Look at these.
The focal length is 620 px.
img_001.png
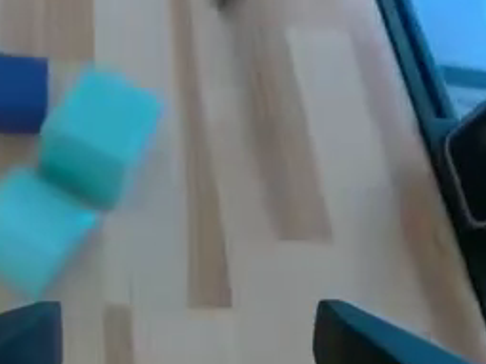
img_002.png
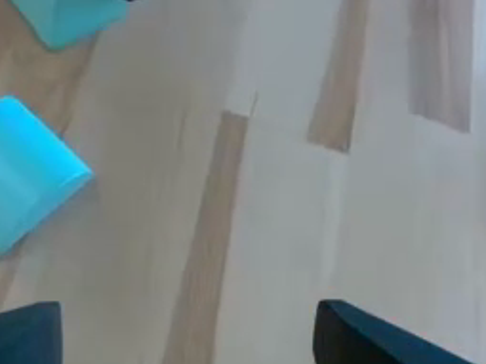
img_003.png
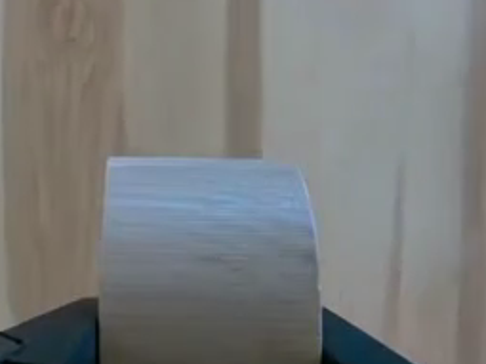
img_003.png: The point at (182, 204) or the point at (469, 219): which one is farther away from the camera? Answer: the point at (469, 219)
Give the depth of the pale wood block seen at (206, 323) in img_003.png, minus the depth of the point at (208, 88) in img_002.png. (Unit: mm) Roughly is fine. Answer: -120 millimetres
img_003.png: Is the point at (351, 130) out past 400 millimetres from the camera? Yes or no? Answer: no
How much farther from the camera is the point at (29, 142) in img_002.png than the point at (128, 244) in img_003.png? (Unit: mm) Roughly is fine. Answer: 69 millimetres
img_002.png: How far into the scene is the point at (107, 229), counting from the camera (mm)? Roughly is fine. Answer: 170 millimetres
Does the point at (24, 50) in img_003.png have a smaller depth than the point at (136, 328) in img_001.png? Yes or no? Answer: no
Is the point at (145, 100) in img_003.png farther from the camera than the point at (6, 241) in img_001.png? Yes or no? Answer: yes
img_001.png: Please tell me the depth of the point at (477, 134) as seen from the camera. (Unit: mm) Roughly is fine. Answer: 260 millimetres
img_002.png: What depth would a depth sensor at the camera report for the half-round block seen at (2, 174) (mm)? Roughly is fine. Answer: 149 millimetres
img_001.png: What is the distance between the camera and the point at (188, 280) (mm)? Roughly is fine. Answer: 211 millimetres
